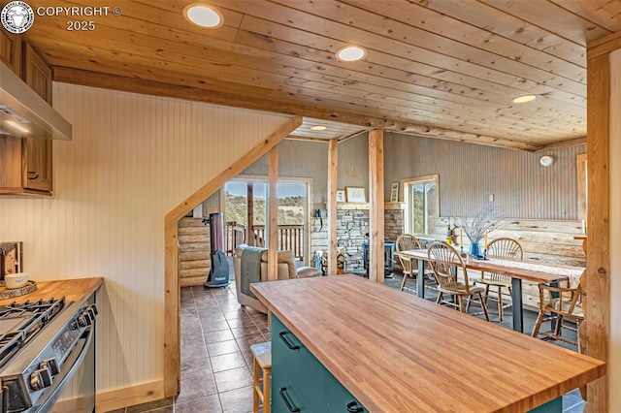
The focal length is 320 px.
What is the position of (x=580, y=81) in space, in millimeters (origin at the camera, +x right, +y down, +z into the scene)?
(1942, -896, 2279)

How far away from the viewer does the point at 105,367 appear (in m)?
2.20

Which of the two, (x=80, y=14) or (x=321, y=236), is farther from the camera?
(x=321, y=236)

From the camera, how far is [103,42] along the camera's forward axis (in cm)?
169

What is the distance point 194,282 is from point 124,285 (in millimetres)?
3804

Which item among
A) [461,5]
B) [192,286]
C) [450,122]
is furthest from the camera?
[192,286]

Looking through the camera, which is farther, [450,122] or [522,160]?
[522,160]

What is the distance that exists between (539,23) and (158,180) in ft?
8.12

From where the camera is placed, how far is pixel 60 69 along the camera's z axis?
202 centimetres

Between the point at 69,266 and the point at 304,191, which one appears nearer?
the point at 69,266

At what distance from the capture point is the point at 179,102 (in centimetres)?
239

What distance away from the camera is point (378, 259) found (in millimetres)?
3264

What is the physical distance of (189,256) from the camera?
5.88 metres

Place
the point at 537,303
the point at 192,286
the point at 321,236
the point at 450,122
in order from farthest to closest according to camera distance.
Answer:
the point at 321,236 → the point at 192,286 → the point at 537,303 → the point at 450,122

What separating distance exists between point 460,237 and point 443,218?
0.59 metres

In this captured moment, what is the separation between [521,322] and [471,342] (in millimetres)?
2876

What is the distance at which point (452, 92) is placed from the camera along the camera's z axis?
8.21 ft

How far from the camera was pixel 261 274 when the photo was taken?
4.11 metres

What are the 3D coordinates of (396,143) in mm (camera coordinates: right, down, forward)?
(2054, -1497, 7586)

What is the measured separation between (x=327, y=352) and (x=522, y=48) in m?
1.94

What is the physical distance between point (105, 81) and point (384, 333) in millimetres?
2312

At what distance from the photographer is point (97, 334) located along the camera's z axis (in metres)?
2.18

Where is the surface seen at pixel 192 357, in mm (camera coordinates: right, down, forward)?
(-1130, 1446, 3039)
